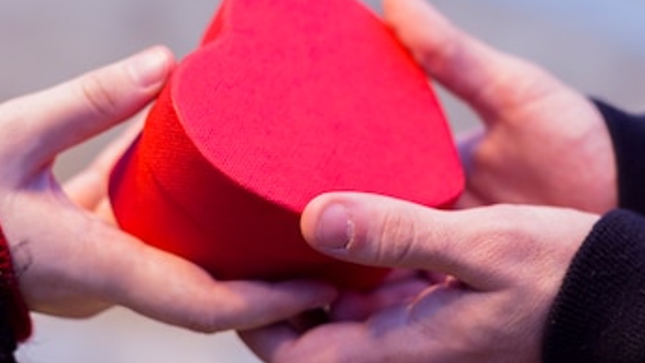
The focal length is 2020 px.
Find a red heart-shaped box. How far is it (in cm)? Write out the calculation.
Pixel: (283, 133)
Edges: (129, 231), (406, 55)
Apparent size = √((406 − 129)² + (231 − 55)²) = 328 px
Real size ≈ 13.1 cm
Depth = focal length × real size ÷ apparent size = 2020 × 13.1 ÷ 328 = 80.7 cm
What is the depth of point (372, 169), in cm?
80.2
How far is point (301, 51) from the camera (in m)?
0.83
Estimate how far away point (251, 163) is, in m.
0.77
